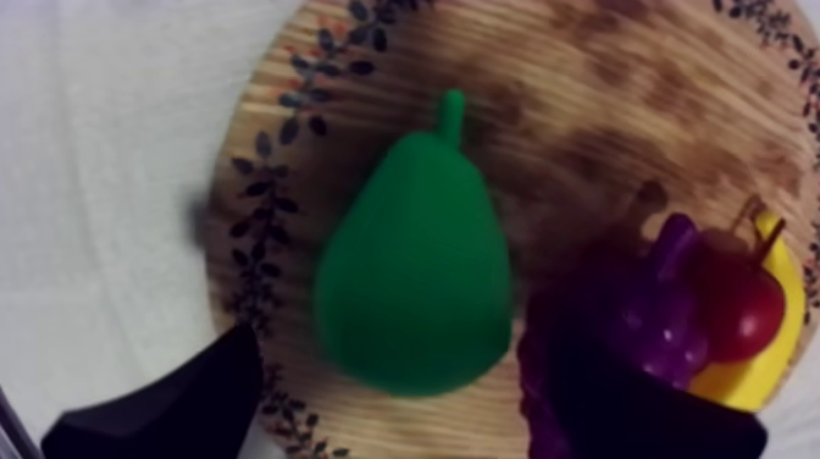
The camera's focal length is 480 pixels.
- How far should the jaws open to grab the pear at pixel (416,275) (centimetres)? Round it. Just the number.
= 6
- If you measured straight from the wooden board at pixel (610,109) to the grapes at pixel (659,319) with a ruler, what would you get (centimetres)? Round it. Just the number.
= 8
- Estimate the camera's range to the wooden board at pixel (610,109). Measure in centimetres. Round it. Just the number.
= 16
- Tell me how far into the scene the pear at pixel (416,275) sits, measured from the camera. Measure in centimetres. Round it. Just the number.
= 13
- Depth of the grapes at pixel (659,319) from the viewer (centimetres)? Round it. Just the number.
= 14
